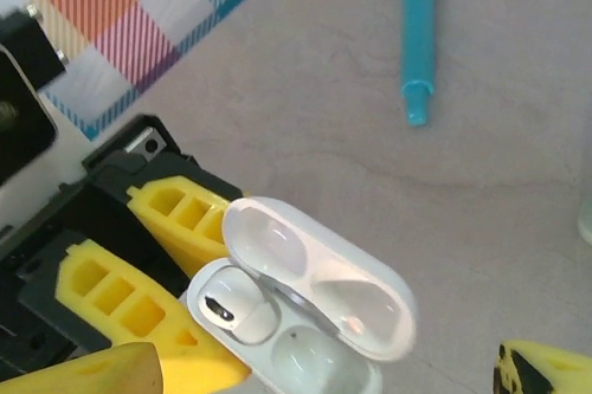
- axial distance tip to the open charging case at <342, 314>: 24 millimetres
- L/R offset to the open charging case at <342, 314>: right by 4 millimetres
